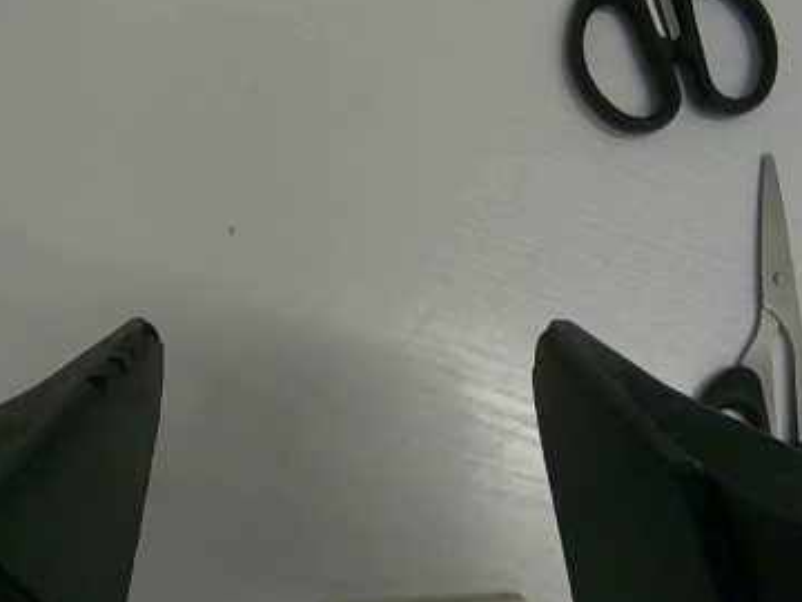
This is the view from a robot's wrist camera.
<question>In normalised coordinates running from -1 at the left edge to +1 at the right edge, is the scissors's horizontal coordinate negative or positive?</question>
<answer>positive</answer>
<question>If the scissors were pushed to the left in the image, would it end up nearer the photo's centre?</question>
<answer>yes</answer>
